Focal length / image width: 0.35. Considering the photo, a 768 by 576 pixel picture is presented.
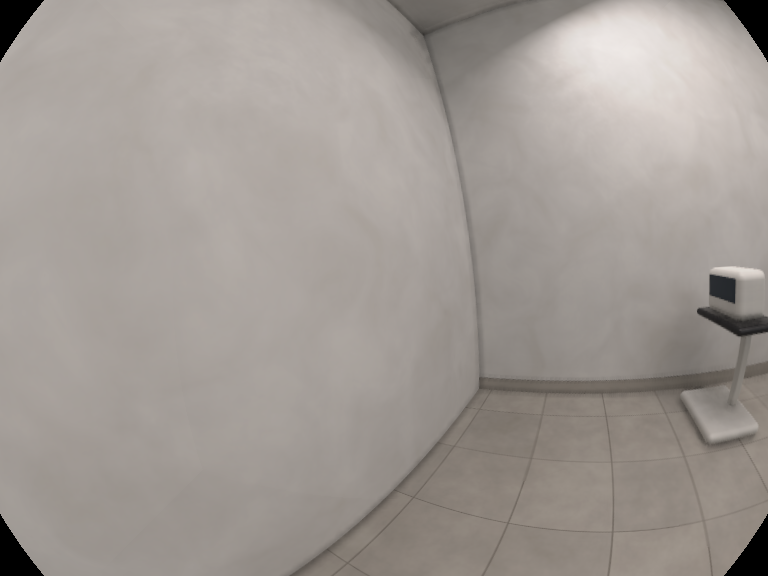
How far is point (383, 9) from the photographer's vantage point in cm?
113.0

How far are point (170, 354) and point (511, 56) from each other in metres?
2.41

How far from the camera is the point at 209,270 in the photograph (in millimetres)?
477

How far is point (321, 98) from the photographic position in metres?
0.73

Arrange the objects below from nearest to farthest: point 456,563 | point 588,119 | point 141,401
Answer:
1. point 141,401
2. point 456,563
3. point 588,119

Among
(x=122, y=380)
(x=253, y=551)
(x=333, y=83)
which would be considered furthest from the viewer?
(x=333, y=83)

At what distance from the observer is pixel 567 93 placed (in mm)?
1127

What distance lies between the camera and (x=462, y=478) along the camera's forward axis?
0.92 metres

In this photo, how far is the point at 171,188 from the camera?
0.40 meters

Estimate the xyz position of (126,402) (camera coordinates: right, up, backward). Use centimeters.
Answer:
(-47.9, -21.3, -30.1)

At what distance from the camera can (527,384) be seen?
1.56 meters

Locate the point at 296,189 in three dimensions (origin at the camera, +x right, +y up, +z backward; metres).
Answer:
(-0.236, 0.266, -0.666)

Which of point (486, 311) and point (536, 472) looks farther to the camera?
point (486, 311)

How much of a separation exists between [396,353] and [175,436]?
777 mm

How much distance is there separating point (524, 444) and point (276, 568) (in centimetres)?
118.8

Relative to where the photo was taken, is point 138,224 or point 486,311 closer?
point 138,224

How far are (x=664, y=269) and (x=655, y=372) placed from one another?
643 mm

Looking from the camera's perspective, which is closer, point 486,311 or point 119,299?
point 119,299

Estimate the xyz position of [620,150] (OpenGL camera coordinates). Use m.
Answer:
(1.425, 0.829, -1.016)

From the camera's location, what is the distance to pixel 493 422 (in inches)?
51.70

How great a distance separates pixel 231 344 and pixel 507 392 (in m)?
1.74

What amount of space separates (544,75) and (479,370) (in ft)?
7.08

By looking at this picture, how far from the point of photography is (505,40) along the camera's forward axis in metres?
1.25
